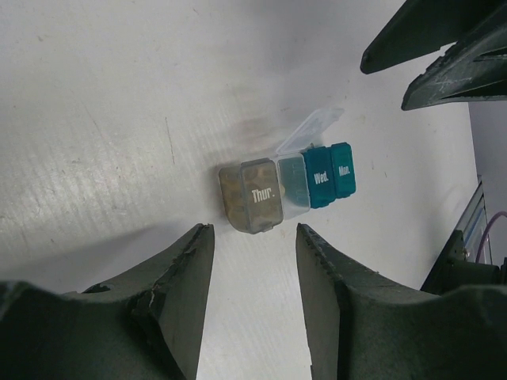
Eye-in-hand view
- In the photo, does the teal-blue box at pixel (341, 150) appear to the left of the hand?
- no
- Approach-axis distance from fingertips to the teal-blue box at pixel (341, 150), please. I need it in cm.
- The teal-blue box at pixel (341, 150): 8.9 centimetres.
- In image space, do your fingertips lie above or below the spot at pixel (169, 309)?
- The fingertips appear above the spot at pixel (169, 309) in the shot.
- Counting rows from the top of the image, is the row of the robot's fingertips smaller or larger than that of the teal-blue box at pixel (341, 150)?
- The row number is larger for the robot's fingertips.
